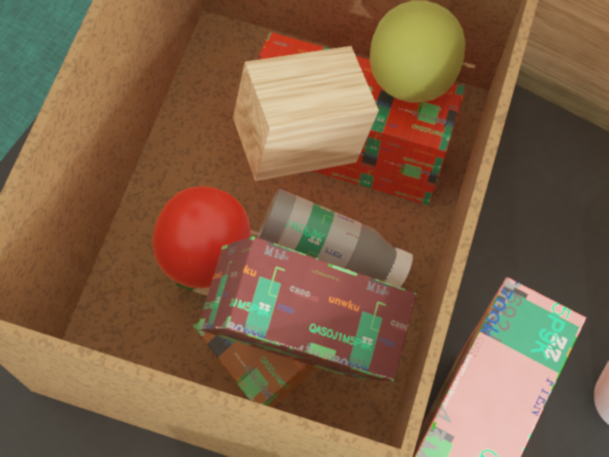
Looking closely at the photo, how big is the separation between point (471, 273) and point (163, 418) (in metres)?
0.301

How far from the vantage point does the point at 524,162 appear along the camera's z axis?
892 millimetres

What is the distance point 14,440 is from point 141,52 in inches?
13.09

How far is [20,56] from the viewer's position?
2.014 meters

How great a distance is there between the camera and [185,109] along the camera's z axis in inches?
35.65

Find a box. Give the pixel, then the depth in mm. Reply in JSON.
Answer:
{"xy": [307, 309], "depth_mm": 642}

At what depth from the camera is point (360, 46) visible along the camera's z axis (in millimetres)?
916

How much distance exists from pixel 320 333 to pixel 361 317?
0.031 m

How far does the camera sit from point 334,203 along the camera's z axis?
0.872 m

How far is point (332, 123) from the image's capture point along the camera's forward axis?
710mm

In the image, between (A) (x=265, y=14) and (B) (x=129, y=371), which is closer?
(B) (x=129, y=371)

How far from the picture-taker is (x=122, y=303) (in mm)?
836

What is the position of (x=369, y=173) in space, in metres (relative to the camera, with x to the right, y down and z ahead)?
(0.057, -0.048, 0.850)

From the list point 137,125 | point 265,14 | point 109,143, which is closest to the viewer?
point 109,143

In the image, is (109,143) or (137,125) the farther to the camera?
(137,125)

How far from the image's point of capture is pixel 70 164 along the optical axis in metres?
0.723

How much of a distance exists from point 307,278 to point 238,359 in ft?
0.432

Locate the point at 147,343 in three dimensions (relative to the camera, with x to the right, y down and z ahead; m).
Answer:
(-0.132, 0.096, 0.823)
